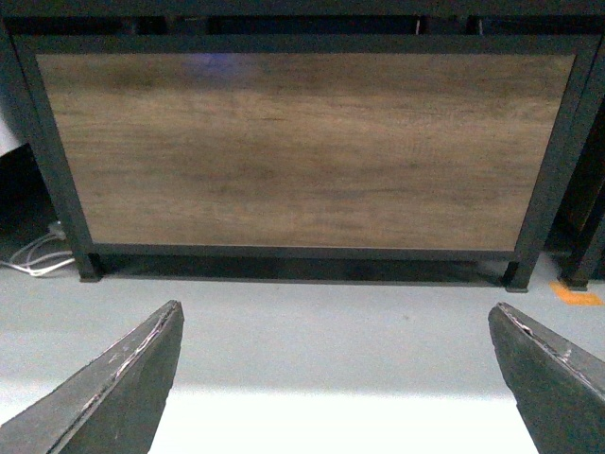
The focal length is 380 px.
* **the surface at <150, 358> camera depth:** 81 millimetres
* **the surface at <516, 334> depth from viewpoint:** 88 millimetres
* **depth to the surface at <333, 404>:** 657 millimetres
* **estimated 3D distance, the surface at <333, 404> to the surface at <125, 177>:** 601 millimetres
